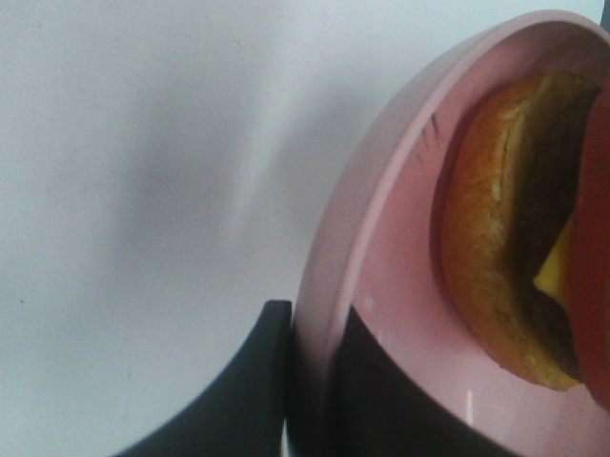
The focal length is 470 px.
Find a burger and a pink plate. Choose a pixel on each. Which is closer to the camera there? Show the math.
Burger: at (526, 228), depth ≈ 12.5 cm
Pink plate: at (348, 271), depth ≈ 8.3 cm
Depths: 8.3 < 12.5
Closer: pink plate
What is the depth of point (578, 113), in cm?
13.4
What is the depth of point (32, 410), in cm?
18.3
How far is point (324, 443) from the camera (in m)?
0.08
